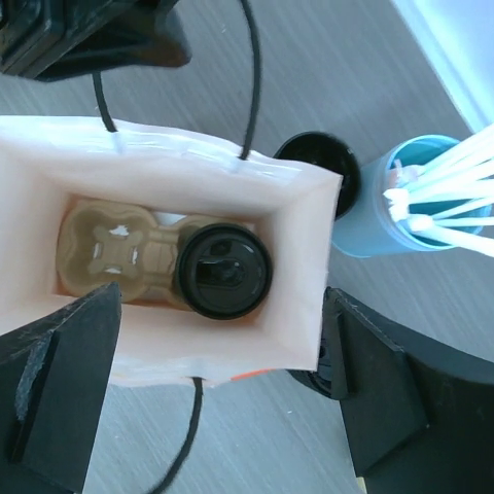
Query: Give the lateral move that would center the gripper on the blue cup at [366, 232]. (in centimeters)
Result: 14.2cm right, roughly.
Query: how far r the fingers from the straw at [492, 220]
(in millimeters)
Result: 313mm away.
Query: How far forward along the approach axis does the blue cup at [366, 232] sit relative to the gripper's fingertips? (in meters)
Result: 0.191m or so.
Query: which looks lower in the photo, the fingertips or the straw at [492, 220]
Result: In the photo, the fingertips appear lower than the straw at [492, 220].
